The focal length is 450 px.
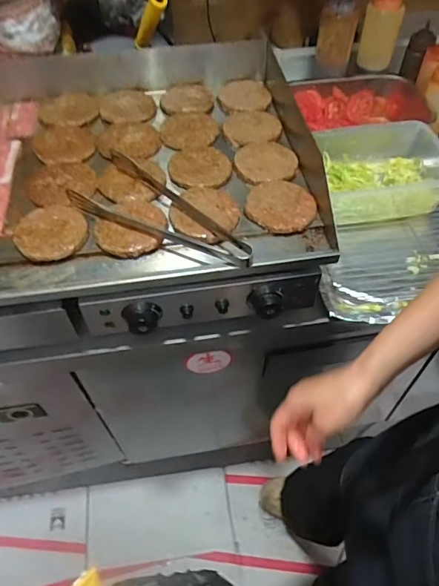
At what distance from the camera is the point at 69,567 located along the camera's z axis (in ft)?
3.74

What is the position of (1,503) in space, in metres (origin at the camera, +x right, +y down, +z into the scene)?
(-0.580, 0.560, 1.186)

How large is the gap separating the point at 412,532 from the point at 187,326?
0.38 metres

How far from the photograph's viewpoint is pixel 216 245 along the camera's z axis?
61.9 cm

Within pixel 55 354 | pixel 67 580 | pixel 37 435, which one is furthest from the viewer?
pixel 67 580

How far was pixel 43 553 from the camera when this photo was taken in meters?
1.15

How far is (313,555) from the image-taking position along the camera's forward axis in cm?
114.5

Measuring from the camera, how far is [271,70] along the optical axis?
2.671ft

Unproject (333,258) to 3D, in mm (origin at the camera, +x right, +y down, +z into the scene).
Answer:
(153, -46, 597)

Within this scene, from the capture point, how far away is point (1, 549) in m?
1.15

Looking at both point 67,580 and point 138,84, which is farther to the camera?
point 67,580

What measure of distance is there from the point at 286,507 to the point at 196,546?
322mm

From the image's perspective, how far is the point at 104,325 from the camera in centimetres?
63.2

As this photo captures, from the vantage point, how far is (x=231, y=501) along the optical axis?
1.24 metres

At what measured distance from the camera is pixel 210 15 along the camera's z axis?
1.02m

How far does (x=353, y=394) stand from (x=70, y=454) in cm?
82.7

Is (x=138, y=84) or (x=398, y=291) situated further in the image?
(x=138, y=84)

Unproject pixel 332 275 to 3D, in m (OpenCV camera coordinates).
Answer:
(0.193, -0.030, 0.761)

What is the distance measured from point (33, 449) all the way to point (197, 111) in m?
0.78

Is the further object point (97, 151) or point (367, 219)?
point (367, 219)

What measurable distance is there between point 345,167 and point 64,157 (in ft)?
1.70

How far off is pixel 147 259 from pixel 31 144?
0.985ft

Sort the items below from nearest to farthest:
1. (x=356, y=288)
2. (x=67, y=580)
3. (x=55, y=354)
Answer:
(x=55, y=354) < (x=356, y=288) < (x=67, y=580)
